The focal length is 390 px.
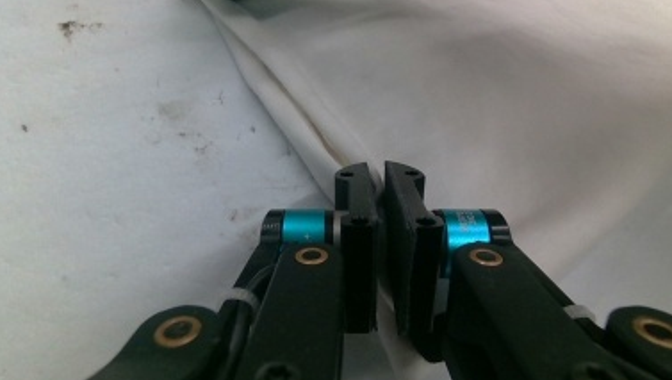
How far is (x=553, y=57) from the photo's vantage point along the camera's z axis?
0.16 meters

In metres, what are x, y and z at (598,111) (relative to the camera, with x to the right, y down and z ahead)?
(0.104, -0.031, 0.151)

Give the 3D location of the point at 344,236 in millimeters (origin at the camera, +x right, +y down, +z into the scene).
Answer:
(2, 9, 78)

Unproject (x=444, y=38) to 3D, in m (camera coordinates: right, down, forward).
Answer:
(0.043, -0.060, 0.153)

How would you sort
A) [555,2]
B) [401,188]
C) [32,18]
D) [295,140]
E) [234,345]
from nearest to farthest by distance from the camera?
1. [234,345]
2. [401,188]
3. [295,140]
4. [32,18]
5. [555,2]

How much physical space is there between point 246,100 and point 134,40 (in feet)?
0.15

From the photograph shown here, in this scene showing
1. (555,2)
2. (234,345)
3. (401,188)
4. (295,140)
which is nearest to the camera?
(234,345)

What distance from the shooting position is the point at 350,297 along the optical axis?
0.08m

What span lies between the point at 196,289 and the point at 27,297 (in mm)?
37

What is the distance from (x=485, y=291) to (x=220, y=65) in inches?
4.59

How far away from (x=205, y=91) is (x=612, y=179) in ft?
0.47

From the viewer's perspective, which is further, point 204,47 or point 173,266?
point 204,47

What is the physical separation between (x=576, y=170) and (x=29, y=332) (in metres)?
0.16

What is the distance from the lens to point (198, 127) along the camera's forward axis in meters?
0.12

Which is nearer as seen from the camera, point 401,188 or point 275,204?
point 401,188

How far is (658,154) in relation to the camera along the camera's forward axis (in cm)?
14.6

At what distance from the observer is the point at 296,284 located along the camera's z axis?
64 millimetres

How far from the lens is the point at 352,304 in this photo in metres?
0.08

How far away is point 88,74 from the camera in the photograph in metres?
0.12

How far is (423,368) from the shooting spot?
84 millimetres

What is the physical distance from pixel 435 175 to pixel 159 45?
10.6 cm

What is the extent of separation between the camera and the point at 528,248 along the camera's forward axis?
103 mm

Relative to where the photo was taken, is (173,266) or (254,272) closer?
(254,272)
